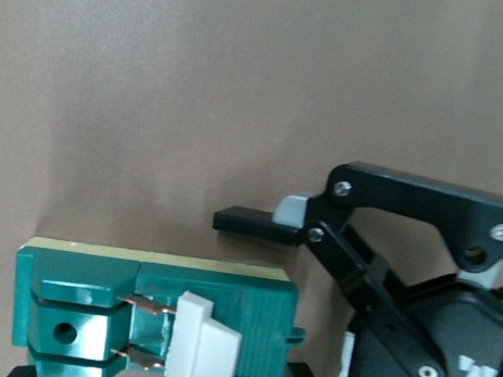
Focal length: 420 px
Question: Please state the horizontal and vertical adjustment that aligns the gripper's axis with the cream-white handle at pixel column 200, row 353.
Answer: Move 0.6in to the right and 0.5in up to align with the cream-white handle at pixel column 200, row 353.

Question: Depth reading at the cream-white handle at pixel column 200, row 353?
Answer: It's about 6.0in away.

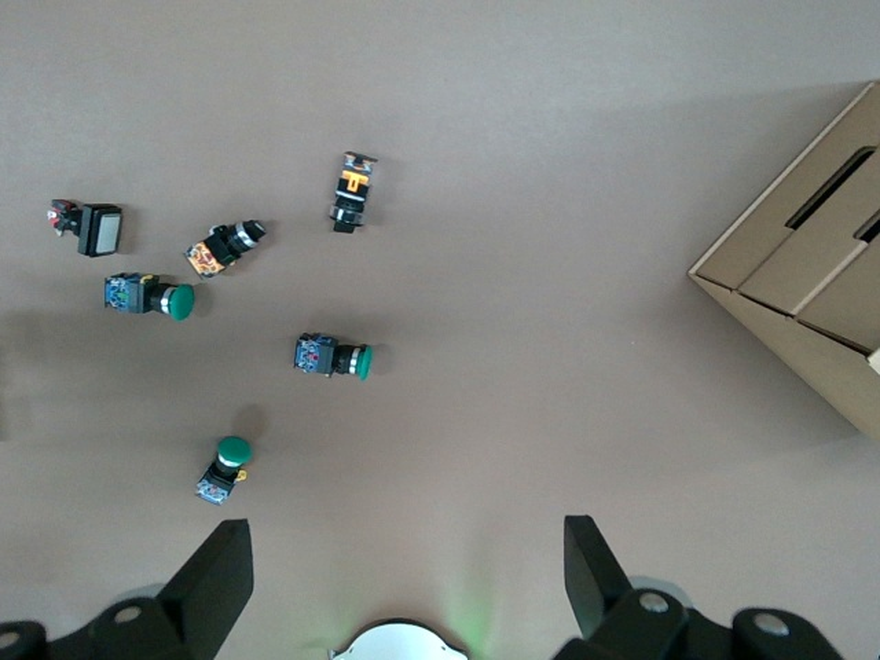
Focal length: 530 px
Question: Please state the horizontal and vertical adjustment that aligns the gripper's axis with the cardboard box at pixel column 811, row 289.
Answer: Move 11.6in to the right and 2.5in up to align with the cardboard box at pixel column 811, row 289.

Question: Depth reading at the cardboard box at pixel column 811, row 289?
Answer: It's about 15.8in away.

